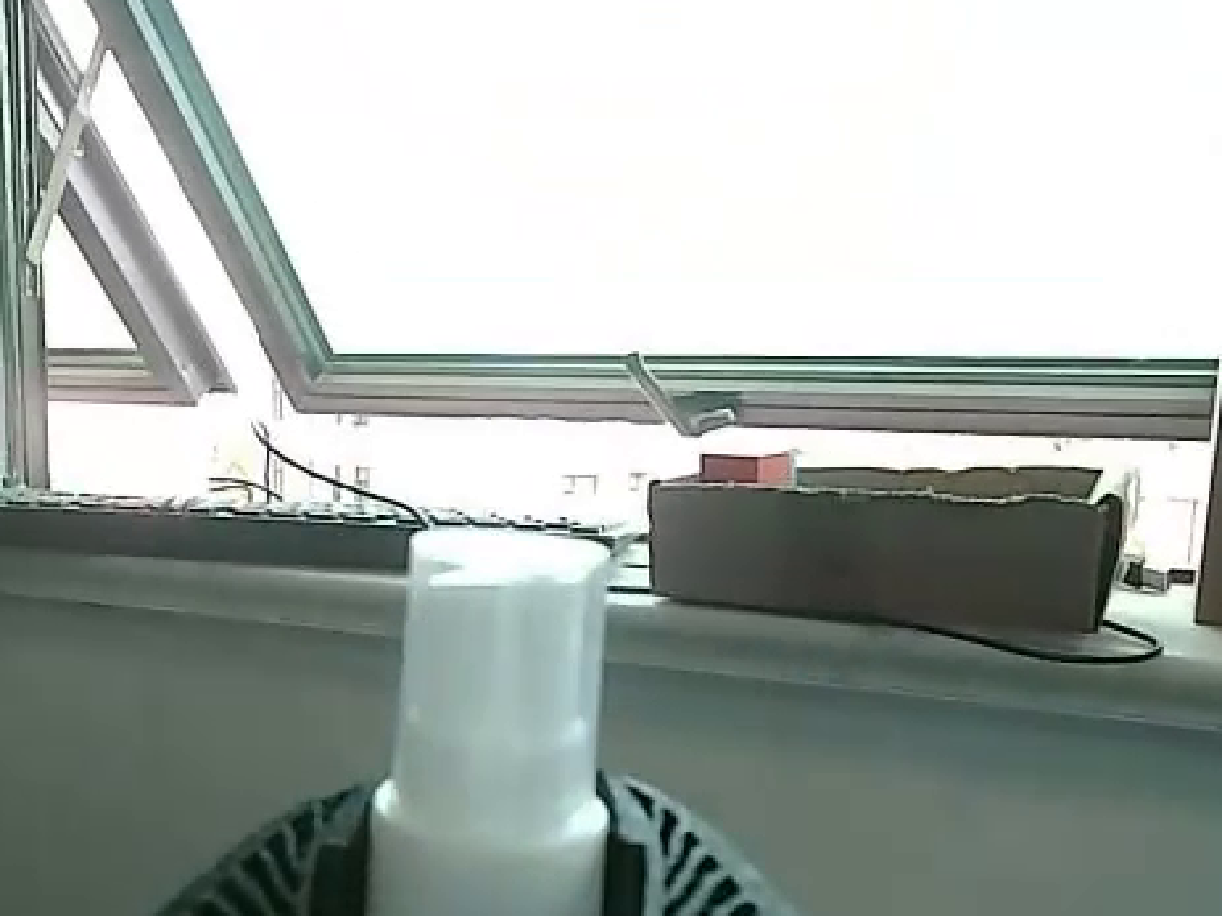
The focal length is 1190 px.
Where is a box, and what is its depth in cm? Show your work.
Location: (925, 545)
Edge pixels: (650, 549), (1120, 549)
Span in the image = 1120 - 650 = 470 px
True span ≈ 18.4 cm
Distance from the camera = focal length * true span / span in the image = 1190 * 18.4 / 470 = 46.6 cm
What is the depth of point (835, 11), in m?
0.795
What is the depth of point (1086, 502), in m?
0.437
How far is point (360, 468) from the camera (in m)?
1.215
